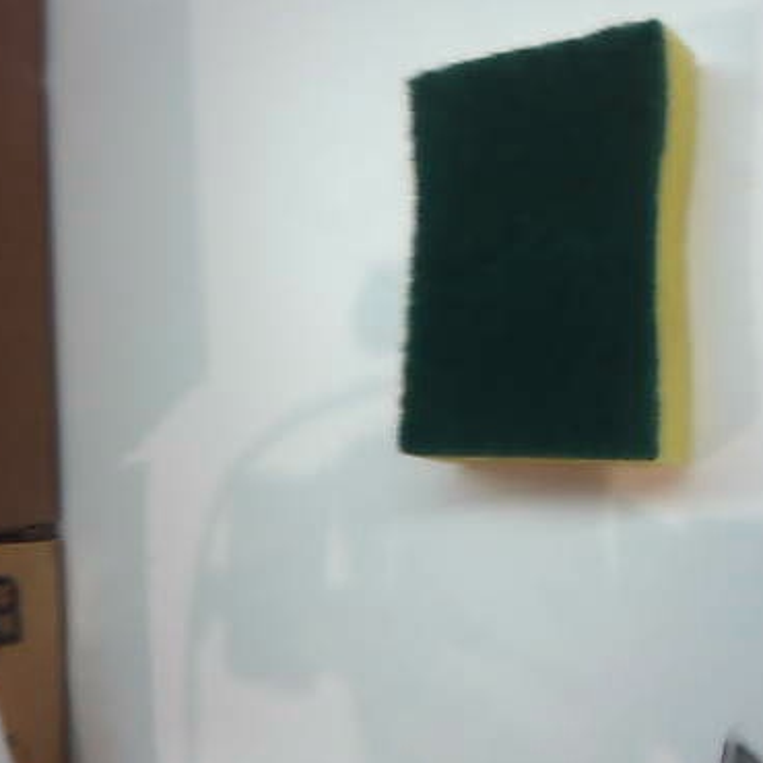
From the camera, how far is the sponge (metres)? Roughly is fine. -> 0.24
For my lab report, what is the width of the sponge (metres)? Roughly is fine. -> 0.07
Determine the length of the sponge. (Unit: metres) Roughly is fine. -> 0.10
